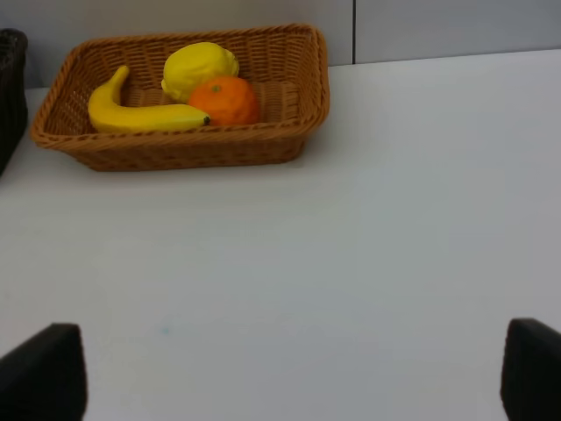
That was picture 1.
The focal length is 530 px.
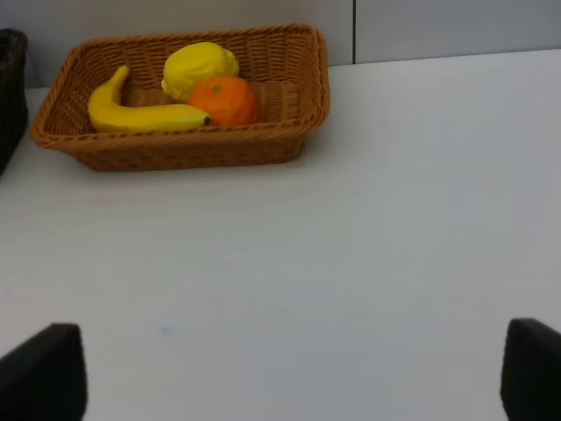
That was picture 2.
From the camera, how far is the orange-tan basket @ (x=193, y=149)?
0.529 metres

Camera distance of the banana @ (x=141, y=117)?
0.540 metres

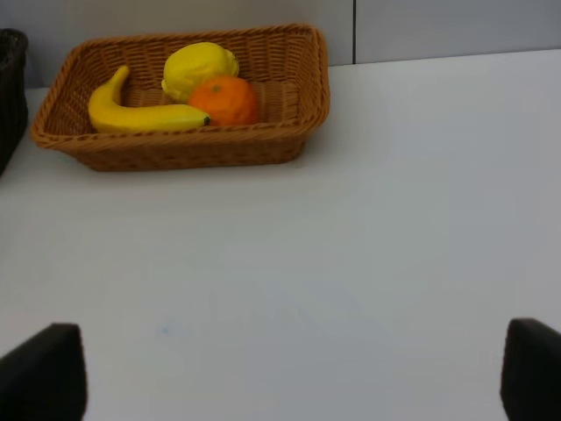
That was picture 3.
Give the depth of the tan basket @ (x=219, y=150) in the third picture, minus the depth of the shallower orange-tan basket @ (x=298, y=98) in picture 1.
-0.081 metres

